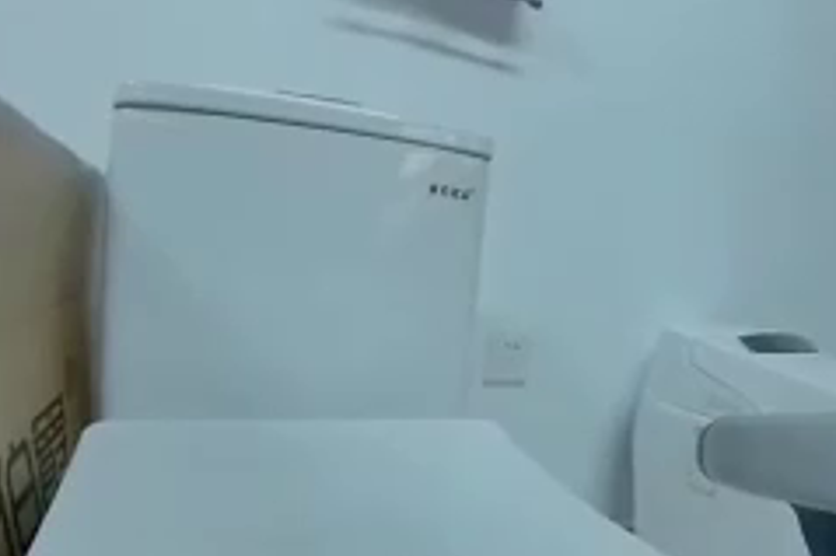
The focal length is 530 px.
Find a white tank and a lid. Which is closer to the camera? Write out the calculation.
White tank: pixel (292, 264), depth ~ 44.8 cm
Lid: pixel (152, 96), depth ~ 39.3 cm
Depths: 39.3 < 44.8
Answer: lid
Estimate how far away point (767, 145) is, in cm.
107.9
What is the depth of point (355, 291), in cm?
47.3
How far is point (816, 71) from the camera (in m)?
1.16
